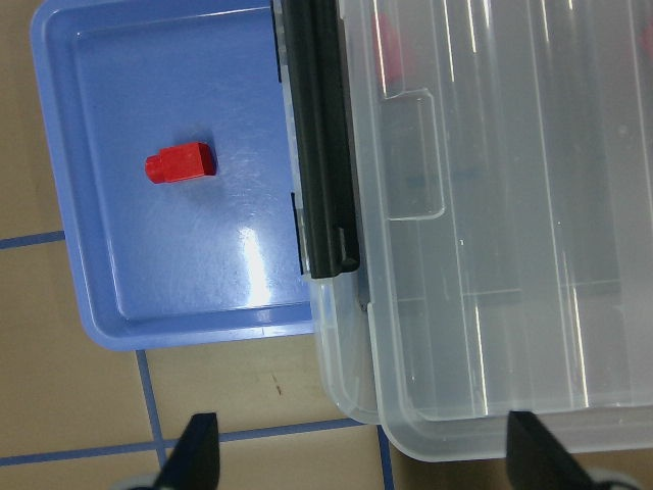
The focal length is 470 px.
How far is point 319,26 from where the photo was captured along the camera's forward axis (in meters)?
0.28

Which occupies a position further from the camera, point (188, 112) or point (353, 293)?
point (188, 112)

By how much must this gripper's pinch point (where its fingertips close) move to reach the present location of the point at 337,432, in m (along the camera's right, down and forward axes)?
(-0.005, 0.140, 0.338)

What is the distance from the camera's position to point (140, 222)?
47.2 centimetres

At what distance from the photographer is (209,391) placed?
1.630ft

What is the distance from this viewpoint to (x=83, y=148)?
459 mm

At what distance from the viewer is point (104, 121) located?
460mm

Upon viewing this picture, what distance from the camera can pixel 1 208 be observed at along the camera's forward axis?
1.565 feet

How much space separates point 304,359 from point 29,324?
0.958ft

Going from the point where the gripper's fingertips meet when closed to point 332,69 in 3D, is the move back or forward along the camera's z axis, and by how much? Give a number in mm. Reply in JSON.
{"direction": "forward", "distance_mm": 124}

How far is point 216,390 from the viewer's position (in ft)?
1.63

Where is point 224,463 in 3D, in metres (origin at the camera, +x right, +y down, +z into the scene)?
(-0.114, 0.237, 0.509)

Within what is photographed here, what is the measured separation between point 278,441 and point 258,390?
0.06 m

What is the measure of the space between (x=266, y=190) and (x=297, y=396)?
216 mm

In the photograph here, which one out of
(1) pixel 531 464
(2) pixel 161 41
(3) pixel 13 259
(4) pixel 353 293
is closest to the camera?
(1) pixel 531 464

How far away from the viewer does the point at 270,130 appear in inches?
17.90

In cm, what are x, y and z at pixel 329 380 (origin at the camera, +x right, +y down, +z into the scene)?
(-0.1, 8.8, 30.5)

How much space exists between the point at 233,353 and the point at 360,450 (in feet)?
0.56

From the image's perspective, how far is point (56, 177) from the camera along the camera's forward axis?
449mm

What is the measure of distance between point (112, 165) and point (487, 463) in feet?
1.61

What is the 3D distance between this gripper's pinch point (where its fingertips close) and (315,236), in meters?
0.15

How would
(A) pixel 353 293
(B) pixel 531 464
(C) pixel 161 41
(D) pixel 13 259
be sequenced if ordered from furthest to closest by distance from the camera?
(D) pixel 13 259
(C) pixel 161 41
(A) pixel 353 293
(B) pixel 531 464

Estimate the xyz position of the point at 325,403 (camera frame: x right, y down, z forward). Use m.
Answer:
(-0.005, 0.166, 0.494)

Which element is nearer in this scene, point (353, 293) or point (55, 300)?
point (353, 293)

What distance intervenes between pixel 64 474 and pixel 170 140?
0.39 meters

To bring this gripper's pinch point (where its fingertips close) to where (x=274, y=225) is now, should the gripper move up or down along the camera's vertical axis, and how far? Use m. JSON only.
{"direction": "up", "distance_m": 0.078}
